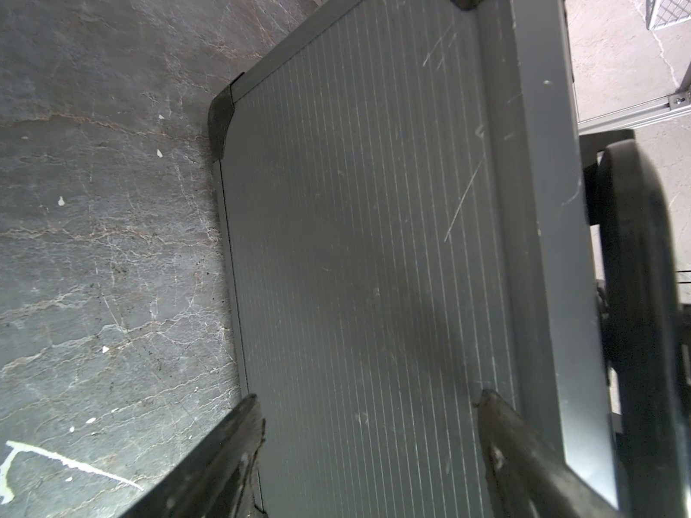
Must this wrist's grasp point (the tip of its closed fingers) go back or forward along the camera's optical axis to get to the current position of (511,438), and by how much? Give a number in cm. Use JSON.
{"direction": "back", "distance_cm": 3.2}

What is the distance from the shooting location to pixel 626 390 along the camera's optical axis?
0.075 meters

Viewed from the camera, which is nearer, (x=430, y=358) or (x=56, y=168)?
(x=430, y=358)

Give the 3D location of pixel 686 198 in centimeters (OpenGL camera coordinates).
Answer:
(67.9, 11.2, -51.4)

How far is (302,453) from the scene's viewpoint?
0.173 m

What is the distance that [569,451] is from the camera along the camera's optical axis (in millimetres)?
79

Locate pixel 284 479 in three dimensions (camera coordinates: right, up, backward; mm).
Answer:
(-37, -129, -188)

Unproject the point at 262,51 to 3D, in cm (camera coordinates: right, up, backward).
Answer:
(-7.5, 18.0, -27.1)

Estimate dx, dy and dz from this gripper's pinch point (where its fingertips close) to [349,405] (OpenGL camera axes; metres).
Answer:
(-0.006, -0.018, -0.046)

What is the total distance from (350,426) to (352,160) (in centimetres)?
11.8

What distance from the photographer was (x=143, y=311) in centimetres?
19.1

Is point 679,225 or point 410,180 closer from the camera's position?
point 410,180

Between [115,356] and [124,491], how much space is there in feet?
0.232

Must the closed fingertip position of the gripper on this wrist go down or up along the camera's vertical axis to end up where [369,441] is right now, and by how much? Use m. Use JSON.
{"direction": "down", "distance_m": 0.031}

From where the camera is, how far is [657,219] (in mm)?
71

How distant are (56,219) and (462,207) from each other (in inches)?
8.10

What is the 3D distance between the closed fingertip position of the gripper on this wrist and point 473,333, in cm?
4.3

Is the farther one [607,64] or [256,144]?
[607,64]

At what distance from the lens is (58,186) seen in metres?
0.168

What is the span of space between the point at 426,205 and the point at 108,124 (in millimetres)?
199

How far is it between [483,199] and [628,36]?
1.908 ft

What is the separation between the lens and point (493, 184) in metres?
0.087

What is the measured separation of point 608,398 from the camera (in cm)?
7.8

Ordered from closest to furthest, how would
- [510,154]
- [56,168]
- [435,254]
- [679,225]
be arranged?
[510,154] < [435,254] < [56,168] < [679,225]

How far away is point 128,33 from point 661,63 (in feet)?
2.472

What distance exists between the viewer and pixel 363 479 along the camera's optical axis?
0.141 m

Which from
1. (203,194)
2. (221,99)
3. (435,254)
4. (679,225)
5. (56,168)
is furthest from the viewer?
(679,225)
